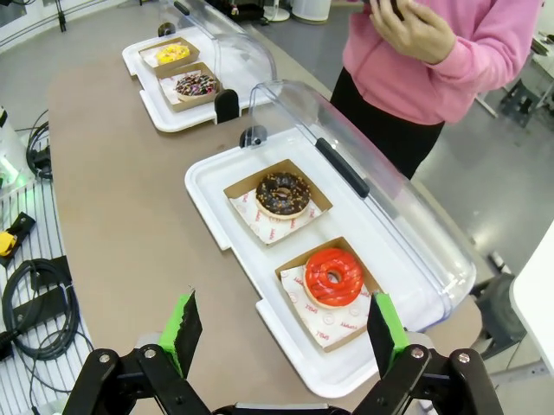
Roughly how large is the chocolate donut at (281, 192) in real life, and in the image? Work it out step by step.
Actual size ≈ 9.2 cm
Opposite edges: (256, 195), (310, 195)
Apparent size = 310 − 256 = 54 px
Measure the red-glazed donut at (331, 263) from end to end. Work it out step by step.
Actual size ≈ 9.0 cm
Opposite edges: (333, 248), (333, 307)
Apparent size = 307 − 248 = 59 px
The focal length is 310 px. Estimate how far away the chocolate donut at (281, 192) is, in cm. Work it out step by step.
Depth = focal length × actual size ÷ apparent size = 310 × 9.2 ÷ 54 = 52.8 cm
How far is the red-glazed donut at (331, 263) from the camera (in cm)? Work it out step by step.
Depth = focal length × actual size ÷ apparent size = 310 × 9.0 ÷ 59 = 47.3 cm
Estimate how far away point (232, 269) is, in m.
0.485
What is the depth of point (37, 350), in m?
0.471
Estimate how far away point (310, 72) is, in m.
2.384
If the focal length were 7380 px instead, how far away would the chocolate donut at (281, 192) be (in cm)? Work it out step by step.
Depth = focal length × actual size ÷ apparent size = 7380 × 9.2 ÷ 54 = 1257.3 cm
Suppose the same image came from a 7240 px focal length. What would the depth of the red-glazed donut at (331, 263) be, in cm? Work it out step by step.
Depth = focal length × actual size ÷ apparent size = 7240 × 9.0 ÷ 59 = 1104.4 cm
